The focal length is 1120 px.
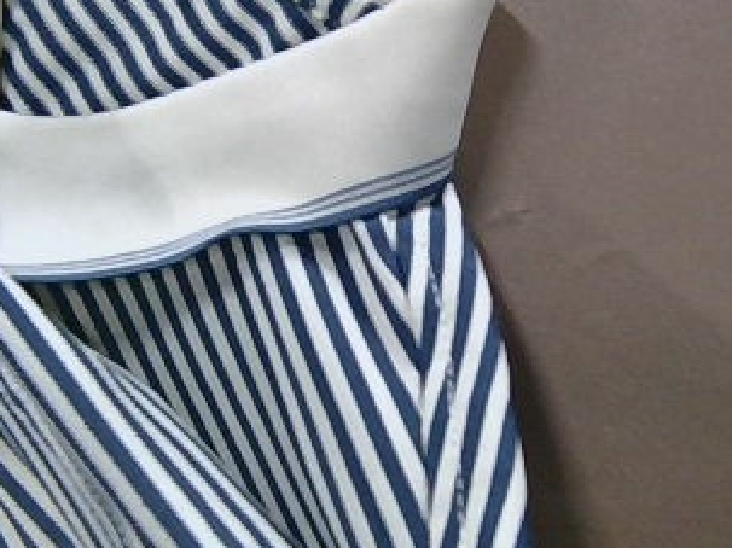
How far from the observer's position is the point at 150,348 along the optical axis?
239 mm

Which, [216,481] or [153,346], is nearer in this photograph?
[216,481]

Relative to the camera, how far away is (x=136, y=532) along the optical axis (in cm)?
20.2

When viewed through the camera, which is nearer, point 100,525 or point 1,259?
point 100,525

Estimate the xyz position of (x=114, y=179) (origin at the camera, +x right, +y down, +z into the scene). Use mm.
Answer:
(-55, -20, 248)

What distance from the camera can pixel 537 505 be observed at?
210 mm

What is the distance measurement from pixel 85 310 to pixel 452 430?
93 millimetres

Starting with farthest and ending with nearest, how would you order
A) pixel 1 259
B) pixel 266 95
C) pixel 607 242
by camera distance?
pixel 1 259, pixel 266 95, pixel 607 242

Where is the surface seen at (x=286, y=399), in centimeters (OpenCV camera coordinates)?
(-1.5, 2.4, 21.7)

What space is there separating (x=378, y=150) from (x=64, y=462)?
8.6 centimetres

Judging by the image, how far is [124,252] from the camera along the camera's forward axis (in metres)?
0.24

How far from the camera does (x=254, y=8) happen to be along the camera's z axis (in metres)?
0.24

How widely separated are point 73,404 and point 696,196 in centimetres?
12.3

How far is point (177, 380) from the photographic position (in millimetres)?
236

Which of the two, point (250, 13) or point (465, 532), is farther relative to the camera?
point (250, 13)

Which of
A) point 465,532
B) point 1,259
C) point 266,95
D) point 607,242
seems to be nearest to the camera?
point 465,532

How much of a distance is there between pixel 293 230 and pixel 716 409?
0.289ft

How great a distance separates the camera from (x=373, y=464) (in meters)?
0.20

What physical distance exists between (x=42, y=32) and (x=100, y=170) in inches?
1.64

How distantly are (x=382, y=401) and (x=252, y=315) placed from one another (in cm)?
3.4

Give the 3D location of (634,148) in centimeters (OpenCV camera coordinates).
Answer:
(5.1, -2.4, 21.1)

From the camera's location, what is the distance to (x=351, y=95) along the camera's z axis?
22.3cm

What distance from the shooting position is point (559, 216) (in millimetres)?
215
